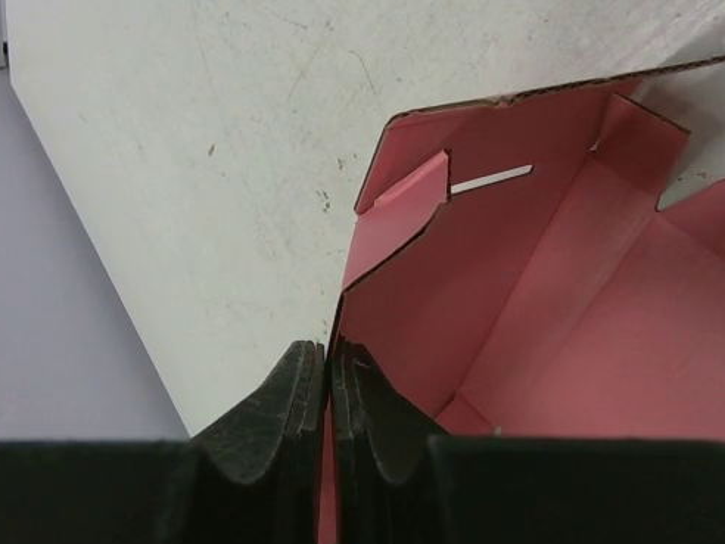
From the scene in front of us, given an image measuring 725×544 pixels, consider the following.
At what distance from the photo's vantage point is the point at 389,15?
203 mm

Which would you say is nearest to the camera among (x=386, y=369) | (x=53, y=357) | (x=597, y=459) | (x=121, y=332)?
(x=597, y=459)

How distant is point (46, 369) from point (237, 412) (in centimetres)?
66.3

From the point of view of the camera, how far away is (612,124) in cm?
15.7

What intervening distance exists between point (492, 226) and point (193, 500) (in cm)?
13.9

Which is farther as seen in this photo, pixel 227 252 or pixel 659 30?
pixel 227 252

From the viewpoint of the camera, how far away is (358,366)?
0.12m

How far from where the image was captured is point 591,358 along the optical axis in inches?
7.47

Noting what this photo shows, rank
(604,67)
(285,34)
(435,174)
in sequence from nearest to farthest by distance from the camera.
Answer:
1. (435,174)
2. (604,67)
3. (285,34)

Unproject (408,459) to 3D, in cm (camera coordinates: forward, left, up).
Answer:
(7.3, -0.6, -2.3)

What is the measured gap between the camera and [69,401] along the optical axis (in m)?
0.65

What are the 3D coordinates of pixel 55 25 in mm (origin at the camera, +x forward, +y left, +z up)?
(496, 275, 220)

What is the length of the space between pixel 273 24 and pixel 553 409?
0.20m

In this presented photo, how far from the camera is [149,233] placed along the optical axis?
1.659 ft

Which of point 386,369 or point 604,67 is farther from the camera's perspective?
point 386,369

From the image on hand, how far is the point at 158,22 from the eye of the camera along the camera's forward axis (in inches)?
13.49

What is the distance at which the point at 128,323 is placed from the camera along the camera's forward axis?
70.8 cm

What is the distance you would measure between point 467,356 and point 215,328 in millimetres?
286

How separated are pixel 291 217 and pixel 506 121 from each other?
18.9 cm

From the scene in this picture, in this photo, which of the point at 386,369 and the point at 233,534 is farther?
the point at 386,369

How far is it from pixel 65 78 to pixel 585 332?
53.5 centimetres

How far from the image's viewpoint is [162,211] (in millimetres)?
457

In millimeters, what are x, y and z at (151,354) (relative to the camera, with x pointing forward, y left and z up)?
(663, 245, -96)
